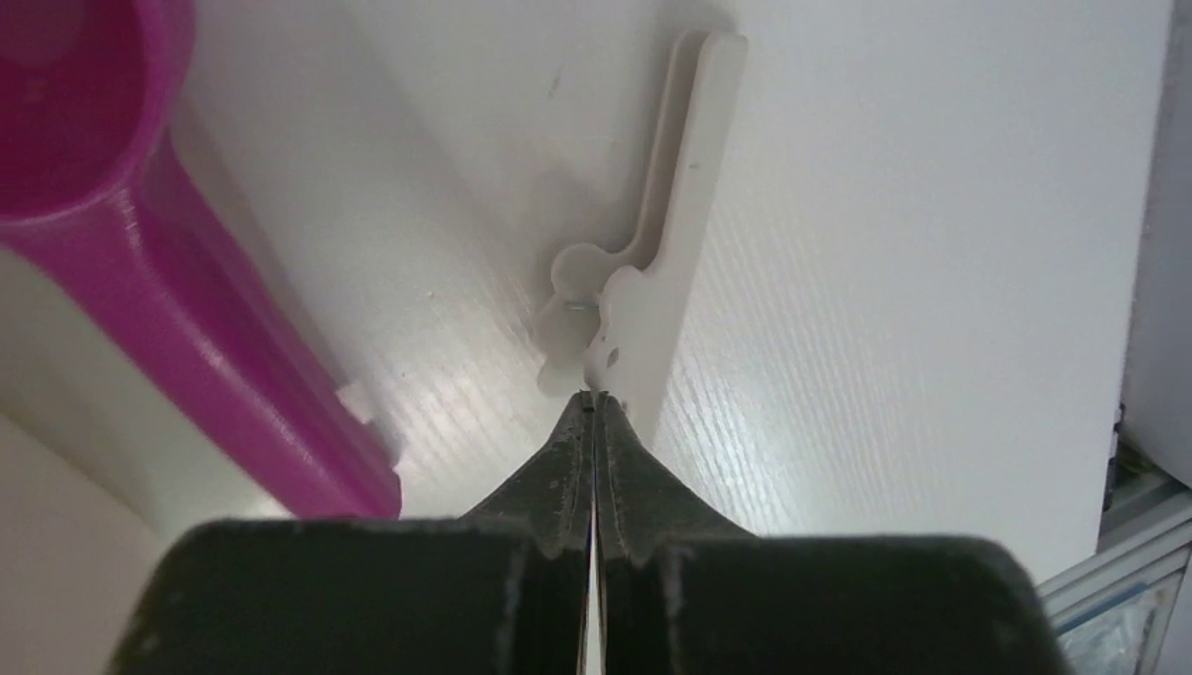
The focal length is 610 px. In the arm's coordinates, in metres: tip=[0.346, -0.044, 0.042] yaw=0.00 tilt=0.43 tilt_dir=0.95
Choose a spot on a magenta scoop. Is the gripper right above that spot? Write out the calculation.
Magenta scoop: pixel (110, 221)
Going straight down, the gripper lands at: (563, 334)
Error right in the image: about -0.083 m
Error up in the image: about 0.057 m
Image right, in the arm's axes = (cos(yaw), sin(yaw)) = (cos(0.00), sin(0.00)) = (1.000, 0.000)
Image up, in the arm's axes = (-sin(yaw), cos(yaw)) = (0.000, 1.000)
Move = error right * image right + error up * image up = -0.083 * (1.000, 0.000) + 0.057 * (0.000, 1.000) = (-0.083, 0.057) m
Target = tip + move = (0.346, -0.044) + (-0.083, 0.057) = (0.263, 0.013) m
Distance to move = sqrt((-0.083)^2 + 0.057^2) = 0.101 m
Lined up (within 0.02 m)? 0.101 >= 0.02, so no
